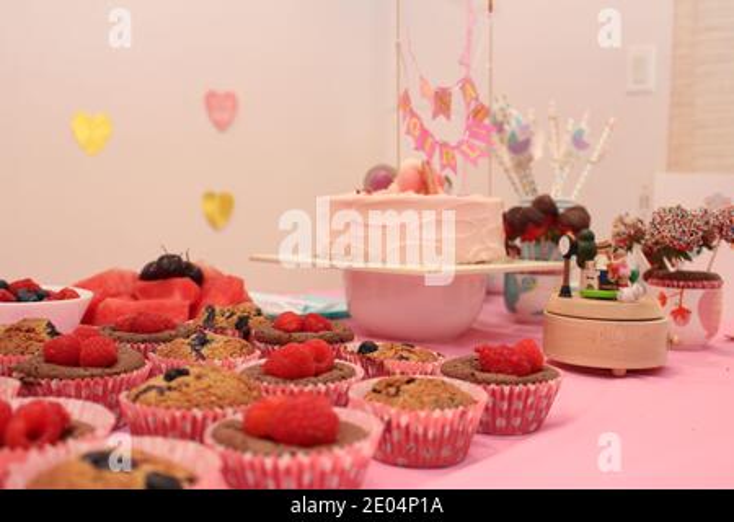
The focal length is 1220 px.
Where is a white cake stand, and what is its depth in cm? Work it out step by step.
Position in the image: (413, 294)
Edge pixels: (250, 258), (557, 271)
Span in pixels = sqrt((557 - 250)**2 + (271 - 258)**2) = 307 px
Actual span ~ 31.0 cm
Distance = focal length * actual span / span in pixels = 1220 * 31.0 / 307 = 123.2 cm
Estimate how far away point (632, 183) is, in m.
1.584
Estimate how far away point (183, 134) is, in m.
1.618
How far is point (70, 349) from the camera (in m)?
0.960
